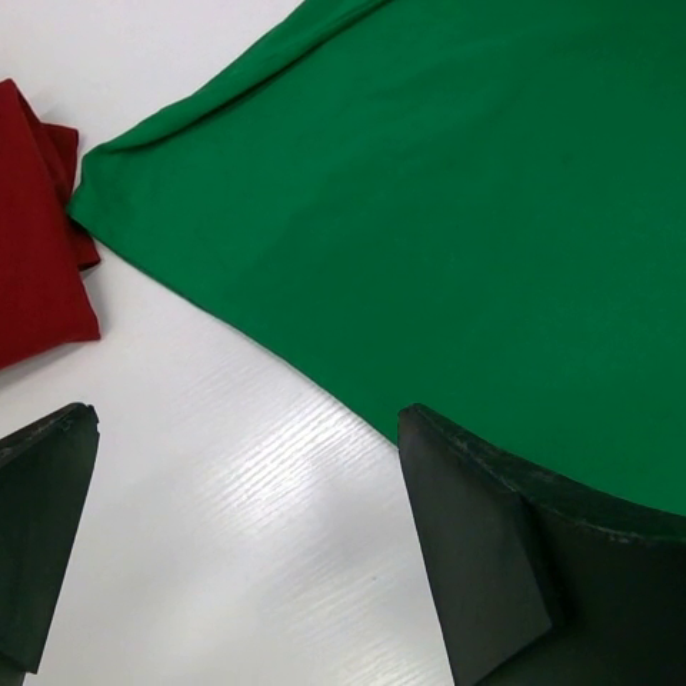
Input: Which side of the fingers is the cloth at pixel (442, 200) on, and how far over? Roughly is fine.
Output: 5 inches to the right, more or less.
Input: After a 20 inches push forward along its pointing axis, is the end effector still shy of the cloth at pixel (442, 200)? Write 1 for yes and 0 for no.
Output: 0
